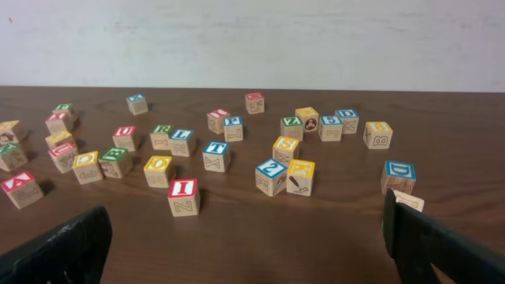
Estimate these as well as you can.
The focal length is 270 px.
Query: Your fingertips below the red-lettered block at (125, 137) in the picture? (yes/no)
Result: Yes.
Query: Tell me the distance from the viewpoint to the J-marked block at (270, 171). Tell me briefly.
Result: Looks like 323mm.
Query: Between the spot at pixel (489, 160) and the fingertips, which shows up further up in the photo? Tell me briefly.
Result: The spot at pixel (489, 160) is further up in the photo.
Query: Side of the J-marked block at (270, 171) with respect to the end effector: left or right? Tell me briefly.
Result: Confirmed: right.
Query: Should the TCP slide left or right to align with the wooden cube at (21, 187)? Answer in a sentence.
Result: For the wooden cube at (21, 187), it's left.
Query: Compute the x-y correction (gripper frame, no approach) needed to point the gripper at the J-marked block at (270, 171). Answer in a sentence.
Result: To center the J-marked block at (270, 171) on the tool axis, the gripper moves 29mm right and 106mm down.
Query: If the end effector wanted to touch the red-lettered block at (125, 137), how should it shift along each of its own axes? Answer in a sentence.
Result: It's 185mm left, 109mm down and 300mm forward in the gripper's frame.
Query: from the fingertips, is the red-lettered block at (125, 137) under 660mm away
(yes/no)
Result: yes
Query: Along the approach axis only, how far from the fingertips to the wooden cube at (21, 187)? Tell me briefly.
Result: 195mm.
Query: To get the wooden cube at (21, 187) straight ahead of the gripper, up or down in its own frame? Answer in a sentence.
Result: In the end effector's frame, the vertical direction toward the wooden cube at (21, 187) is down.
